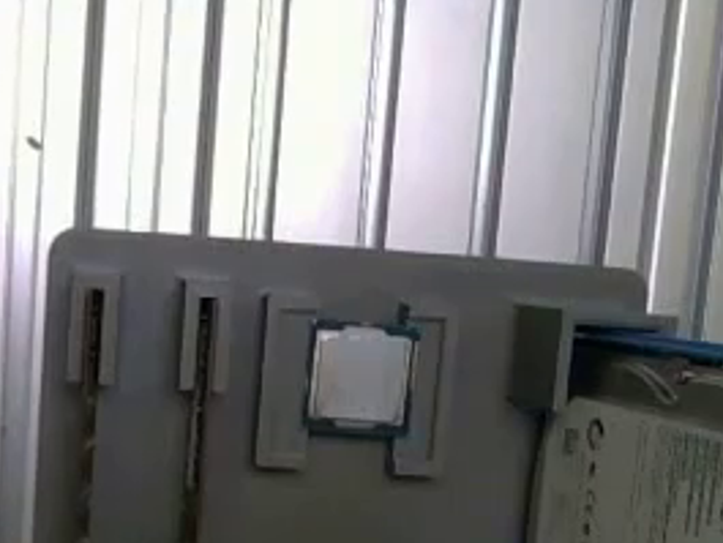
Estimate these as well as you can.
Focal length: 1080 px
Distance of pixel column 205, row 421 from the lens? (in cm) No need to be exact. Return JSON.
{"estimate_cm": 36}

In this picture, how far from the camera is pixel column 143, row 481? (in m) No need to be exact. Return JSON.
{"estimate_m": 0.36}

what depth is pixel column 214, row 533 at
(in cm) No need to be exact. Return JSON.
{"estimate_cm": 36}

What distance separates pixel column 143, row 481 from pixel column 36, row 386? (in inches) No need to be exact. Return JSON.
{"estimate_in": 2}

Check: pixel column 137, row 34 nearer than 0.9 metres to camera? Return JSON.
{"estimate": true}

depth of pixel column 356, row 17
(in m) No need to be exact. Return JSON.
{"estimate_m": 0.38}

